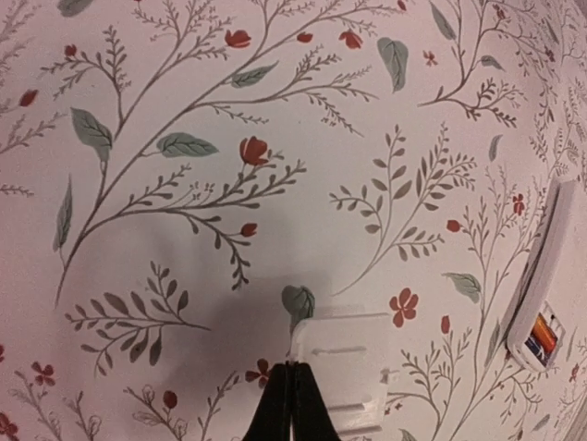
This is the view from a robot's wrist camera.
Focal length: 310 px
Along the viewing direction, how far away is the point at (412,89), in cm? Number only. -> 14.3
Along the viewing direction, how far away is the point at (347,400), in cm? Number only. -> 9.4
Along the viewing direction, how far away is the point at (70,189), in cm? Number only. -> 10.0
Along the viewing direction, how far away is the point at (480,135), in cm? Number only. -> 15.4
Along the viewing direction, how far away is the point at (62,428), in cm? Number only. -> 8.9
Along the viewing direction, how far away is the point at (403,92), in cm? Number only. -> 14.1
